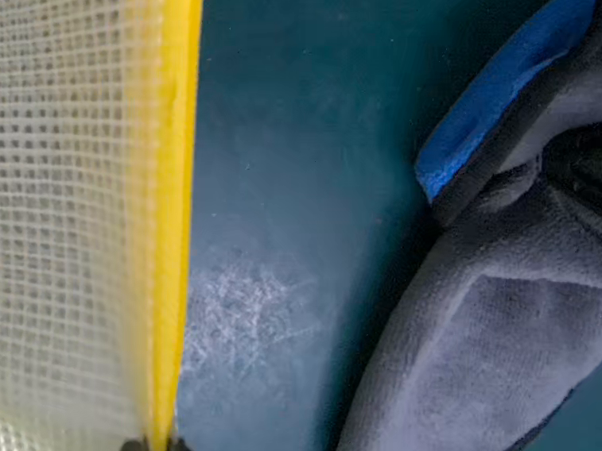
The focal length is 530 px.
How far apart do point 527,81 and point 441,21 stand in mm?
37

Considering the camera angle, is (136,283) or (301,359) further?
(301,359)

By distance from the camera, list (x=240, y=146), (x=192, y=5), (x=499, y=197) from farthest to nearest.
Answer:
(x=499, y=197) → (x=240, y=146) → (x=192, y=5)

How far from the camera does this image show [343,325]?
22.9 centimetres

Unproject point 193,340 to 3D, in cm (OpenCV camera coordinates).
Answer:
(-4.1, 4.0, 19.7)

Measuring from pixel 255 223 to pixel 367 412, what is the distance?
0.087 m

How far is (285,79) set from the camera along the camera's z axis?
19.2cm

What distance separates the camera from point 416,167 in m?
0.225

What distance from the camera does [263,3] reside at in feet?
0.596

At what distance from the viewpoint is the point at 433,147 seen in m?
0.222

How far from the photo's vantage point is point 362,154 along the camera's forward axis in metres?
0.215

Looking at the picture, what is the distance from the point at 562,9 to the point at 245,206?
0.132 m

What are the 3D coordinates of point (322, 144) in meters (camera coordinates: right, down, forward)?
(0.006, -0.029, 0.206)

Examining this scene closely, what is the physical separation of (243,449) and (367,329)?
0.221 ft

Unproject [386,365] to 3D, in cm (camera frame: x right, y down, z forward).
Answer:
(3.0, 5.1, 22.9)

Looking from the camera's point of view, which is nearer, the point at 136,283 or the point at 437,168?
the point at 136,283

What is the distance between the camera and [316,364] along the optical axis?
226mm

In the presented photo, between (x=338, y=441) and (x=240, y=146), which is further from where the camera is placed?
(x=338, y=441)

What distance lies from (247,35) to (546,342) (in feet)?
0.588

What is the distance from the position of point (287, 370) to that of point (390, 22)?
131 millimetres

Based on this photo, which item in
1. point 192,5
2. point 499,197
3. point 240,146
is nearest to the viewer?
point 192,5

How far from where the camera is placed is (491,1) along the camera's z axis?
22.8 centimetres

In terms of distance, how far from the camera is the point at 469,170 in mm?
214
